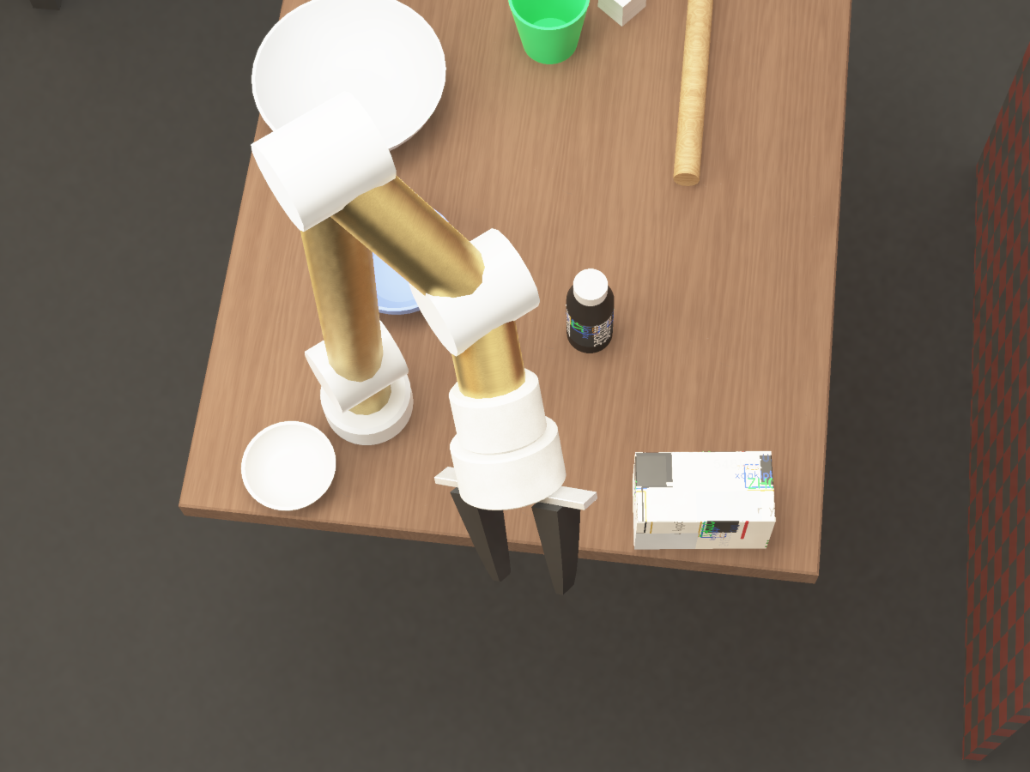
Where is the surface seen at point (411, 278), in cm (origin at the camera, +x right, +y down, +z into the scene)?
(-6.8, -7.1, 112.9)

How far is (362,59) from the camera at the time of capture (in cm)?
171.0

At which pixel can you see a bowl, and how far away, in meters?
(354,61), 1.710 meters

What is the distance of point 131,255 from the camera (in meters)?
2.397

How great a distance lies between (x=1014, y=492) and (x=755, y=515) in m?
0.630

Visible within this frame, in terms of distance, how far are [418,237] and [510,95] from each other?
626 millimetres

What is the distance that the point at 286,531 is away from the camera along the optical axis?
2.235 m

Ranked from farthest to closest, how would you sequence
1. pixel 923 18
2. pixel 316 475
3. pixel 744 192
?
pixel 923 18, pixel 744 192, pixel 316 475

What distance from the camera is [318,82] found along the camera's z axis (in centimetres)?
170.2

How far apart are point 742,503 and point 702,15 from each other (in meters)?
0.527

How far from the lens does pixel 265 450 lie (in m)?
1.551

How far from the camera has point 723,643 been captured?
85.01 inches

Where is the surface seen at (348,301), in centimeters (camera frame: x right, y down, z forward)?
(-12.1, -6.2, 125.4)

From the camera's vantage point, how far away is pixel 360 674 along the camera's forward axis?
2.159 m

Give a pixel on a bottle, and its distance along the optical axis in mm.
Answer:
[590, 312], 1514 mm

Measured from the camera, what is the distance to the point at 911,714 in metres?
2.118

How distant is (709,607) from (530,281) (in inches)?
43.47

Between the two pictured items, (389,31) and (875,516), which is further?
(875,516)

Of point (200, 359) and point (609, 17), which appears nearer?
point (609, 17)
